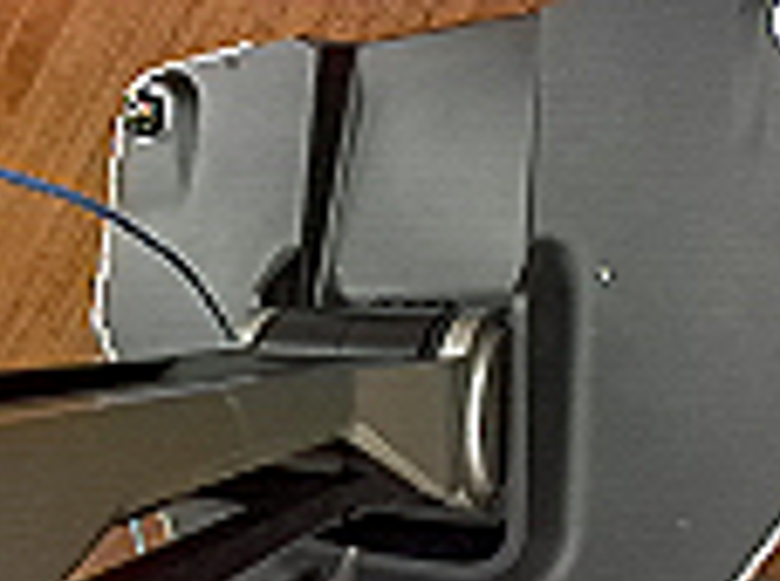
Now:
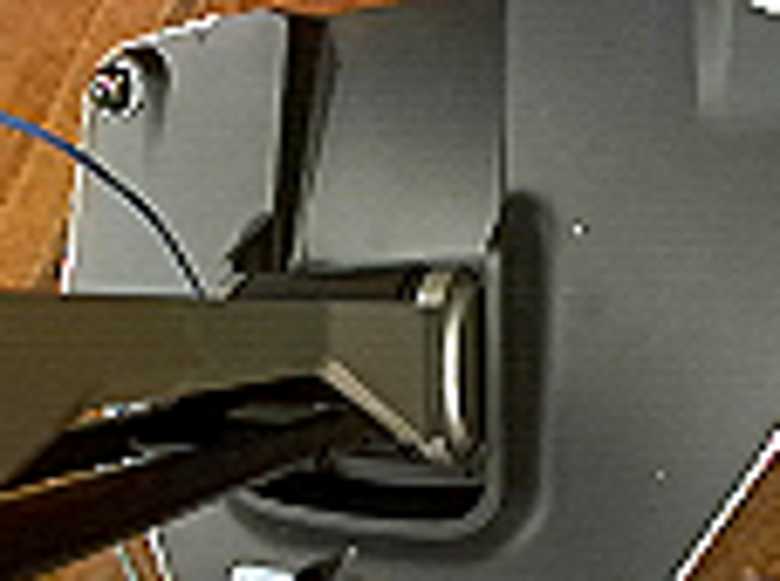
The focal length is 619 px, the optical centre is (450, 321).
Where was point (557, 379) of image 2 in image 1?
[583, 427]
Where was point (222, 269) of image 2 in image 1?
[249, 303]
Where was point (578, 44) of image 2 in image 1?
[610, 85]
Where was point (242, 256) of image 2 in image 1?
[270, 289]
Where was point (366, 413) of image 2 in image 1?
[391, 471]
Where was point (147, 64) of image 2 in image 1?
[179, 92]
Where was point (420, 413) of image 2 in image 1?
[443, 468]
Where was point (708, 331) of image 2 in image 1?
[736, 385]
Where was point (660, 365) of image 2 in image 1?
[687, 417]
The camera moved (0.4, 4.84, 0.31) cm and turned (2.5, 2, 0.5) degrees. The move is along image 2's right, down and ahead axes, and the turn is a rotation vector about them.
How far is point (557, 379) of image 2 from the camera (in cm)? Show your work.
Match in image 1: (583, 427)
Lens distortion: small
With the camera's turn undone = (583, 427) rotated by (-2.5, -2, -0.5) degrees = (563, 453)
Disparity in y = 453 − 379 = 74 px
Pixels from centre = 453 − 321 = 132 px
Depth = (focal length × move down − pixels from centre × move ahead) ÷ disparity = (619 × 4.84 − 132 × 0.31) ÷ 74 = (2995.96 − 40.92) ÷ 74 = 2955.04 ÷ 74 = 39.9 cm
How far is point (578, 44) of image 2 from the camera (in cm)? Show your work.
Match in image 1: (610, 85)
Lens distortion: small
With the camera's turn undone = (610, 85) rotated by (-2.5, -2, -0.5) degrees = (583, 116)
Disparity in y = 116 − 44 = 72 px
Pixels from centre = 116 − 321 = -205 px
Depth = (focal length × move down − pixels from centre × move ahead) ÷ disparity = (619 × 4.84 − (-205) × 0.31) ÷ 72 = (2995.96 − (-63.55)) ÷ 72 = 3059.51 ÷ 72 = 42.5 cm
